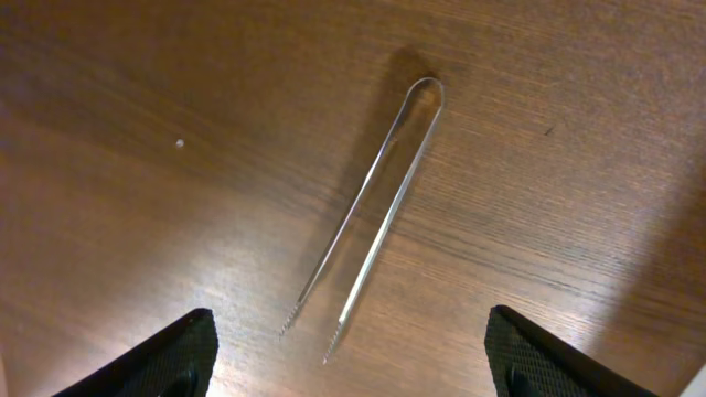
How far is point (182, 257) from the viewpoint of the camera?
0.301m

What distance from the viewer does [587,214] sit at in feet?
0.714

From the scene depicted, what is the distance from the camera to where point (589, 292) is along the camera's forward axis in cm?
23.2

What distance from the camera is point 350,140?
23.7 centimetres

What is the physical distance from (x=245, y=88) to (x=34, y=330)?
370mm

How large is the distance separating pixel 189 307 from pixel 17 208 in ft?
0.613

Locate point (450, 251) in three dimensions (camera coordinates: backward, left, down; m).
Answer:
(-0.245, -0.067, 0.036)

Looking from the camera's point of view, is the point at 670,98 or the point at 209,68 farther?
the point at 209,68

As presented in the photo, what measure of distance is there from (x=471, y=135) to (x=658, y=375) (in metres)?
0.208

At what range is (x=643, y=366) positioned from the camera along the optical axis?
0.240 metres

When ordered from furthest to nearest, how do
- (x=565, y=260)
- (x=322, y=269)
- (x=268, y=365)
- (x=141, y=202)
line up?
(x=268, y=365)
(x=141, y=202)
(x=322, y=269)
(x=565, y=260)

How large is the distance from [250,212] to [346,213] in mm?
76

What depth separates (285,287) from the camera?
0.940 feet

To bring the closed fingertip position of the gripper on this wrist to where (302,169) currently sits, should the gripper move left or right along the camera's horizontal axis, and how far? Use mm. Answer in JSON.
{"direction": "left", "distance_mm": 34}

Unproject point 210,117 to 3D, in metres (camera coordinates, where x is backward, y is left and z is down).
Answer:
(-0.255, 0.102, -0.058)

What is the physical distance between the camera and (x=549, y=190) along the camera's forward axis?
21.8 centimetres

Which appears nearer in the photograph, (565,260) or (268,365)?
(565,260)

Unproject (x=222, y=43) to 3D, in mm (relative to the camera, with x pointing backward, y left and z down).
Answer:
(-236, 87, -103)

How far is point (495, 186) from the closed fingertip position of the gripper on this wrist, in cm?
16.4

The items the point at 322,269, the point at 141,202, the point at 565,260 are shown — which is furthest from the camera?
the point at 141,202

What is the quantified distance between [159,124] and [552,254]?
0.290 m

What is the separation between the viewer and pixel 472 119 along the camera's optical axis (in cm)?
21.6

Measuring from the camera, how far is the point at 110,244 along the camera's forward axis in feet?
1.036

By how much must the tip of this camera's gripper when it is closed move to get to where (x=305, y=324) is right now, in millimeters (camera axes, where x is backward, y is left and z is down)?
(-199, 39, 69)

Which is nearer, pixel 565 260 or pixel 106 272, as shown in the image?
pixel 565 260

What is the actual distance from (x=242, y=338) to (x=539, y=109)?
0.291 m

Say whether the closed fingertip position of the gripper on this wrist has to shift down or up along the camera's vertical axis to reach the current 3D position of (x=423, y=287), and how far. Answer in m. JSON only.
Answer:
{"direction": "down", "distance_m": 0.030}
